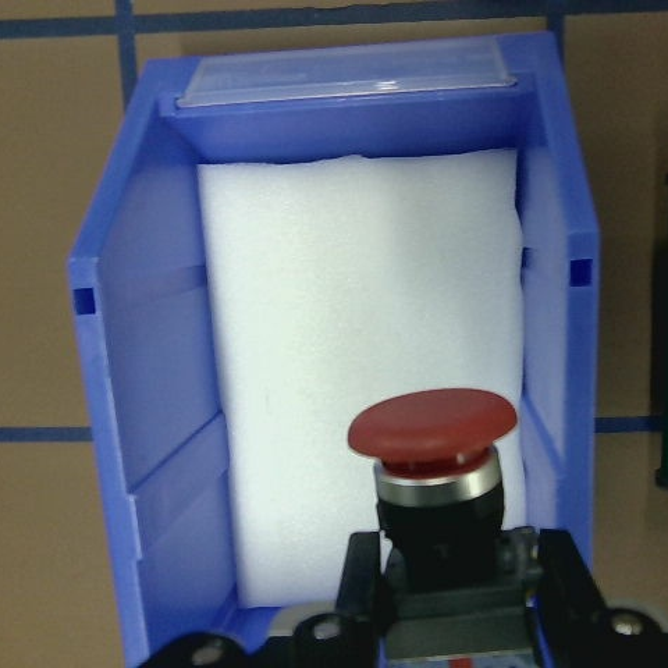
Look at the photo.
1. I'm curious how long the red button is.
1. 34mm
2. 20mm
1
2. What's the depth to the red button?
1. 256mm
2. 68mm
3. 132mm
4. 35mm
3
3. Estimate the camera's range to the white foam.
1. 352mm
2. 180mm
1
